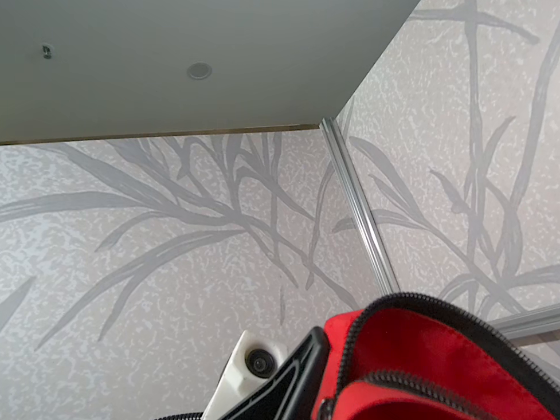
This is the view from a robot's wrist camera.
From this vantage point, how far off is the spot at pixel x=271, y=231 (cm)? A rough figure will do. 83 centimeters
Quick one: how much further out is the spot at pixel x=11, y=85 than the spot at pixel x=194, y=264 (cm)? A rough figure will do. 134 centimeters
Is the distance from the camera to the spot at pixel x=296, y=375 smaller than the distance from the camera to the spot at pixel x=168, y=84? yes
Estimate the camera's range to the spot at pixel x=293, y=288. Report lengths in cm. A rough figure will do. 80 centimeters
